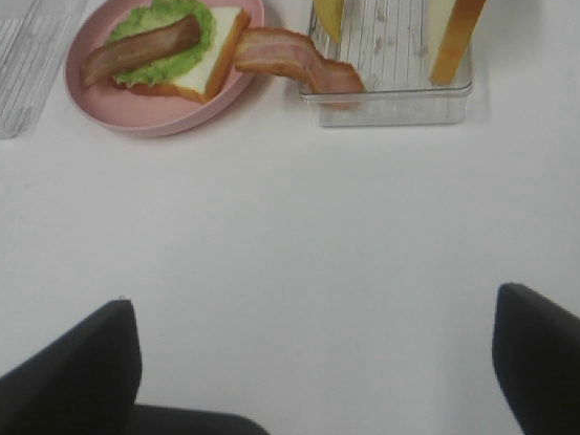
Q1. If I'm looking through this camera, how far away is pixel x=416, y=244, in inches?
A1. About 14.7 inches.

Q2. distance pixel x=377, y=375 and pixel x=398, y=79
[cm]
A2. Straight line: 24.4 centimetres.

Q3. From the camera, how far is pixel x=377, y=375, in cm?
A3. Maybe 34.2 centimetres.

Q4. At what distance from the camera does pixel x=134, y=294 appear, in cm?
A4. Around 41.3 centimetres.

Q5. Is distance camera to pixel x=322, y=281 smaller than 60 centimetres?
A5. Yes.

